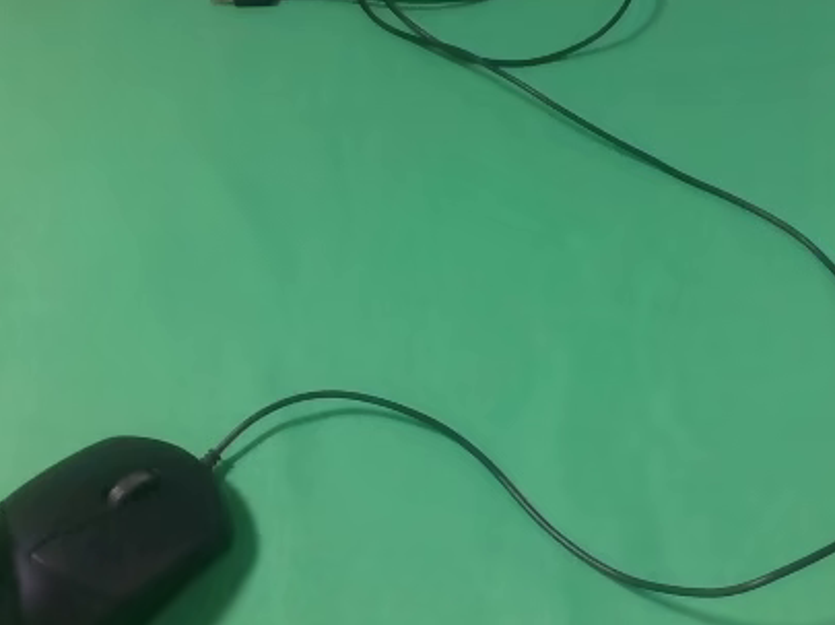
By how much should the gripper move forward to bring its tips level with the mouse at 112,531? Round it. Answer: 22 cm.
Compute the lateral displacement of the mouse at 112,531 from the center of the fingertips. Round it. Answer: Left by 11 cm.
